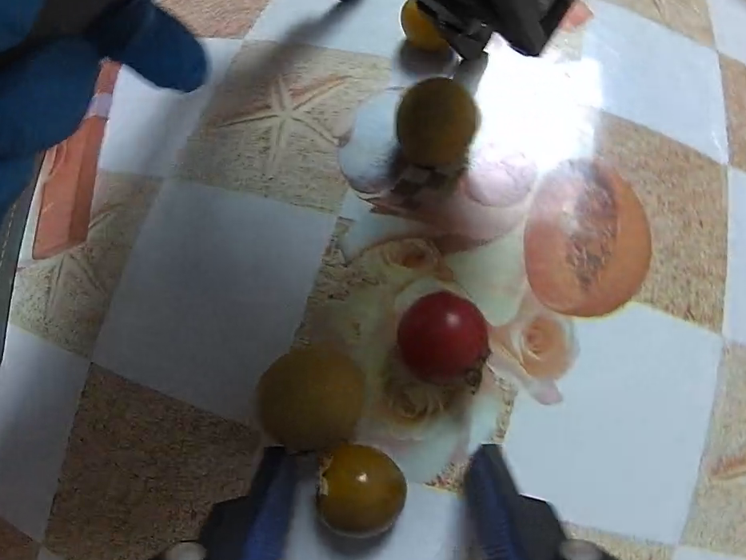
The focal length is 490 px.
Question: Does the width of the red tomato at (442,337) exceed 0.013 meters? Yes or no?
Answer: Yes.

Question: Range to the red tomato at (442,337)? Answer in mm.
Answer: I'd say 114 millimeters.

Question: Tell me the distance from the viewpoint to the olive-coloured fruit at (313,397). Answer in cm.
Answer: Maybe 10.9 centimeters.

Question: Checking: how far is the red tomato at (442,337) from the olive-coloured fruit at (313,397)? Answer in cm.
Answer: Best guess: 3.3 centimeters.

